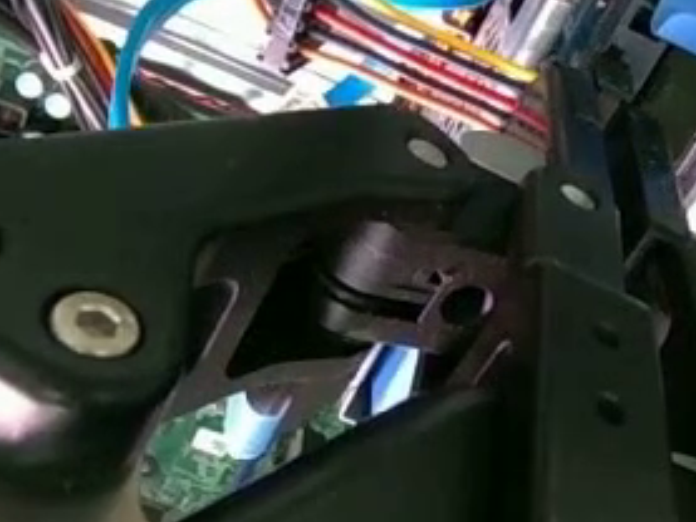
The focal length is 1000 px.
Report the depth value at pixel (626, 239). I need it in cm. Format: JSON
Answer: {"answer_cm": 12.5}
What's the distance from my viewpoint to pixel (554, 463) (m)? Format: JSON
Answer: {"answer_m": 0.074}
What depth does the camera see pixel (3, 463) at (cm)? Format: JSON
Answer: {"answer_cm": 7.5}
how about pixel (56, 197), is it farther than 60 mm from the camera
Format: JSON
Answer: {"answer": true}
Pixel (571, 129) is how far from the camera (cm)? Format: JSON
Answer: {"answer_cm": 13.0}
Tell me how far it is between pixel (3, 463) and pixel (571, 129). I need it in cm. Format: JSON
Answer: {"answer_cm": 8.3}
